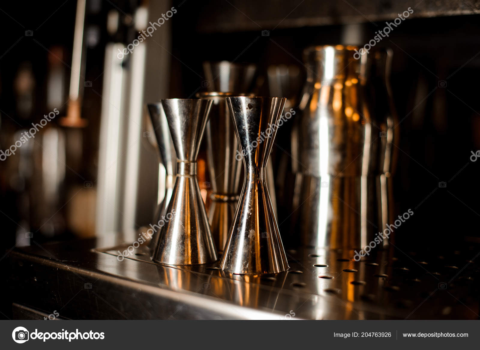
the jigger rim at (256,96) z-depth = 17.7 inches.
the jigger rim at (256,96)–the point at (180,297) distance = 5.3 inches.
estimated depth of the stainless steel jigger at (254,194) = 18.6 inches.
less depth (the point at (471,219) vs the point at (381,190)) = The point at (381,190).
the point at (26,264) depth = 19.9 inches.
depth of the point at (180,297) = 16.8 inches.
